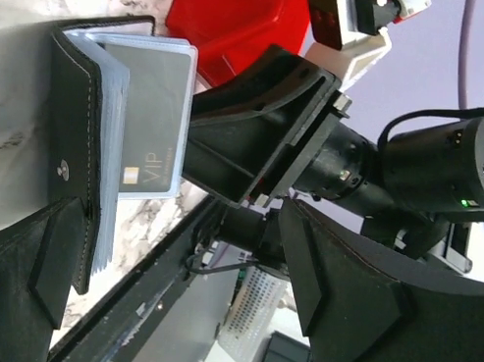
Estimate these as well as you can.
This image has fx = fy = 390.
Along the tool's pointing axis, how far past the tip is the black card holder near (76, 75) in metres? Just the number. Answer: 0.044
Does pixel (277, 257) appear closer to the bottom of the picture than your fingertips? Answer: yes
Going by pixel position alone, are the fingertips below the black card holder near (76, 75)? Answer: yes
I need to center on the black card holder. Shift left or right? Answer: left
